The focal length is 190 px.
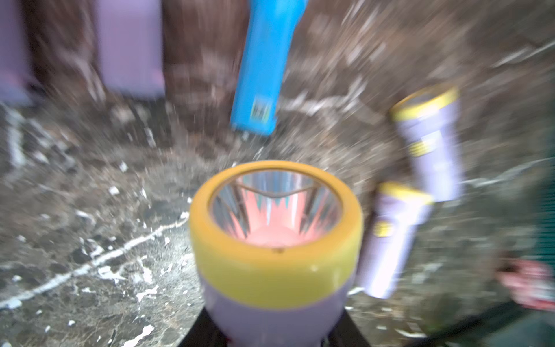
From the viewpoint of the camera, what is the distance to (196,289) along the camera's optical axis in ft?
0.641

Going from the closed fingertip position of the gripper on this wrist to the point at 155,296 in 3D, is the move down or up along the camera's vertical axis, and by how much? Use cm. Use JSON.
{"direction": "down", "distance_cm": 6.3}

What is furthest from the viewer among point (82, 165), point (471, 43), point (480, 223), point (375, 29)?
point (480, 223)

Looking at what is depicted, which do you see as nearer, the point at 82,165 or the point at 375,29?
the point at 82,165

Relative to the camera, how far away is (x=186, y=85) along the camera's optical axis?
0.551 feet

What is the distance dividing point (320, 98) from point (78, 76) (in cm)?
20.4

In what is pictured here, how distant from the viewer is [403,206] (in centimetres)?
20.7

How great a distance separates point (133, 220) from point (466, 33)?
1.409 feet

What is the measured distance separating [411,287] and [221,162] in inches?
12.59

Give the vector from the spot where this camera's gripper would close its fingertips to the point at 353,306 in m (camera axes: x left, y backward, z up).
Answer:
(-0.107, -0.163, -0.121)

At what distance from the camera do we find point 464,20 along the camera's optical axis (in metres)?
0.245

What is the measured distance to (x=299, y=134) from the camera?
20.3 centimetres

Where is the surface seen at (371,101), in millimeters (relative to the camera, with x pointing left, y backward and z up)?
(-114, -223, 71)

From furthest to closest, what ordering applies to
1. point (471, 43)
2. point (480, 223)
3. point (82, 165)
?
point (480, 223) > point (471, 43) > point (82, 165)

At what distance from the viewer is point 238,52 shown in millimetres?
176

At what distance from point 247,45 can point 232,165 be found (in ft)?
0.318

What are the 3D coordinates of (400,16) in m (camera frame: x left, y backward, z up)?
(-0.144, -0.218, 0.160)

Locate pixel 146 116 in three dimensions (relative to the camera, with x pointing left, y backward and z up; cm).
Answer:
(10.5, -16.3, 4.1)

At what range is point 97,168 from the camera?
158 mm

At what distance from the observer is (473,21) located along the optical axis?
249mm

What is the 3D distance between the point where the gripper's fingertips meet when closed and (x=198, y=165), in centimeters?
12.1

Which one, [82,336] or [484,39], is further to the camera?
[484,39]

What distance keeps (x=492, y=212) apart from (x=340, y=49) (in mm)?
358

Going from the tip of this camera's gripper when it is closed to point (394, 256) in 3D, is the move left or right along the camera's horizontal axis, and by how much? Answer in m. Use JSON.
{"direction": "right", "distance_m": 0.135}

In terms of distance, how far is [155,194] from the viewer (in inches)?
6.80

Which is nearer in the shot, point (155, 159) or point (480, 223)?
point (155, 159)

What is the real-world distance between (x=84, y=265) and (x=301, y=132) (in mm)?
224
